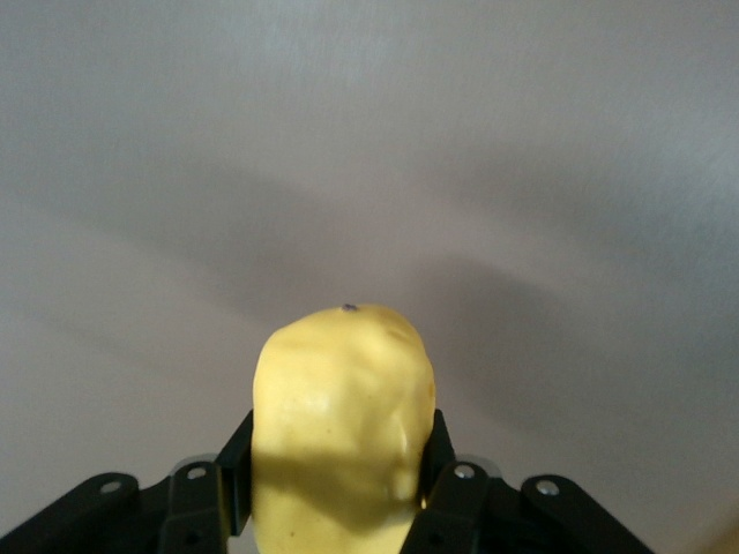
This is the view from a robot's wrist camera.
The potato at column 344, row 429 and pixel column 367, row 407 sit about 1 cm from each other.
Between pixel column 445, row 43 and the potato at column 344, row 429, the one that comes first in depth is the potato at column 344, row 429.
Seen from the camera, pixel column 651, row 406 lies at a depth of 26 cm.
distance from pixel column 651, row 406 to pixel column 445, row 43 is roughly 23 cm
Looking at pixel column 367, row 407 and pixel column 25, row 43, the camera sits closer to pixel column 367, row 407.
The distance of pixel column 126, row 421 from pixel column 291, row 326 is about 29 cm.
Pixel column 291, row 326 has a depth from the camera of 14 cm.
